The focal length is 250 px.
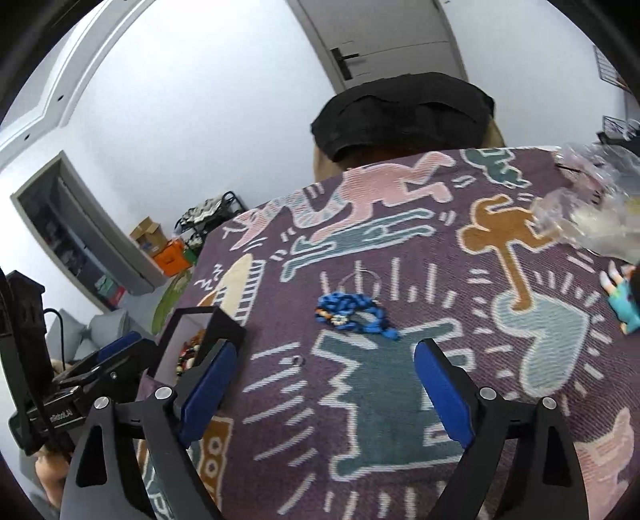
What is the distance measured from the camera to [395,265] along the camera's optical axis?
0.28m

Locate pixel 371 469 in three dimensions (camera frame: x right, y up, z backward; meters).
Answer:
(0.038, -0.155, -0.150)

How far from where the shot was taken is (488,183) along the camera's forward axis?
0.31m

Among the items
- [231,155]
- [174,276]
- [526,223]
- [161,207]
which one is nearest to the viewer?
[526,223]

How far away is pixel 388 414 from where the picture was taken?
17.8 centimetres

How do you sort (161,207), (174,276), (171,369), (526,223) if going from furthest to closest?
(174,276)
(161,207)
(171,369)
(526,223)

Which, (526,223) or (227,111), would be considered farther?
(227,111)

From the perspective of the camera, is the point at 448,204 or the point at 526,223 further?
the point at 448,204

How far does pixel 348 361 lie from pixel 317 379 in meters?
0.04

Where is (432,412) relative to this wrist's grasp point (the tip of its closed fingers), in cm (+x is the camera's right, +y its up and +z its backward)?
(8.7, -7.5, -3.5)

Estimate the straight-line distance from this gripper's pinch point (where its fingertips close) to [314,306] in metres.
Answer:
0.17

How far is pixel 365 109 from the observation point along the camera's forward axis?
1.660ft

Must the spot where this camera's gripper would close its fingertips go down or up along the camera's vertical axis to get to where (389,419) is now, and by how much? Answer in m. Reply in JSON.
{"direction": "down", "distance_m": 0.083}

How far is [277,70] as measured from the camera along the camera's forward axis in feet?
3.69

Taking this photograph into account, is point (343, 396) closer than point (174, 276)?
Yes

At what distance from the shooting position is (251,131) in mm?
1445

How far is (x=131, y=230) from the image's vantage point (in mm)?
2060

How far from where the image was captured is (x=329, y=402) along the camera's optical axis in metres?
0.21

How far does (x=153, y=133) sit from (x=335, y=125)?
1793 mm

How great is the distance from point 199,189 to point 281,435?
2073mm

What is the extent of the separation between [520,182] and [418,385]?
13.75 inches

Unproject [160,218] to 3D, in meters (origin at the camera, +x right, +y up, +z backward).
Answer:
(-1.632, 0.567, -2.026)

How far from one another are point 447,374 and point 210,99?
1.90 m

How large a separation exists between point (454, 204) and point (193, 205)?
216.0 cm

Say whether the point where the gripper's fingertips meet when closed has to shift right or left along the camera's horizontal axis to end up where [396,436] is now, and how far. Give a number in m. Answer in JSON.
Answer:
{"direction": "right", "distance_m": 0.057}

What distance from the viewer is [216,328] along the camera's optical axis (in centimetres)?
26.6

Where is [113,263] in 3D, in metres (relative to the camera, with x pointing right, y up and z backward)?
(-2.545, 0.140, -2.178)
